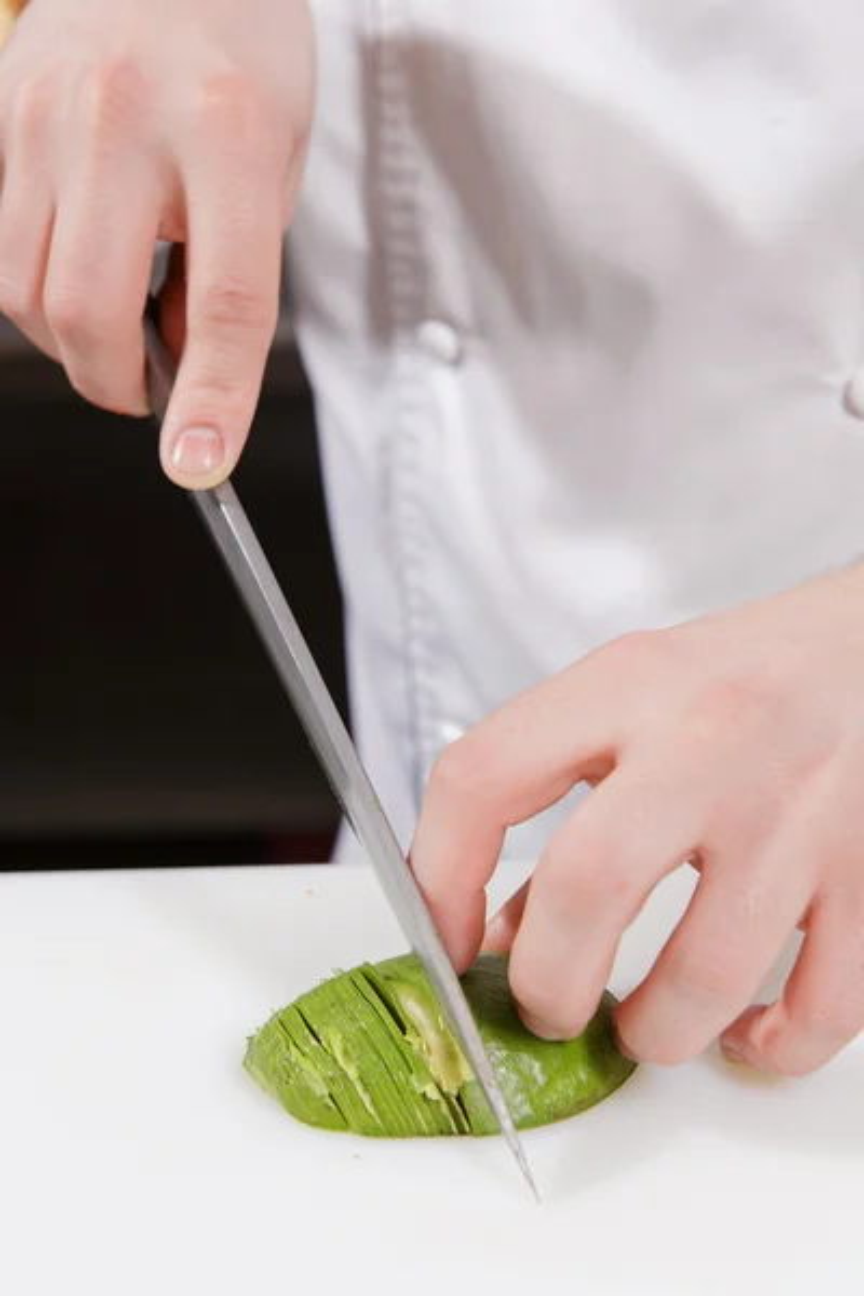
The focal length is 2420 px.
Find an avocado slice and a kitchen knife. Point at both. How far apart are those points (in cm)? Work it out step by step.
Avocado slice: pixel (417, 1059), depth ≈ 62.2 cm
Kitchen knife: pixel (333, 746), depth ≈ 61.8 cm
Gap across the image ≈ 8.4 cm
Depth gap = 62.2 - 61.8 = 0.4 cm
Straight-line distance = sqrt(gap across the image^2 + depth gap^2) = sqrt(8.4^2 + 0.4^2) = 8.4 cm
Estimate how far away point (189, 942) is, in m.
0.688
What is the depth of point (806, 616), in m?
0.600
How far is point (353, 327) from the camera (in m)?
0.786
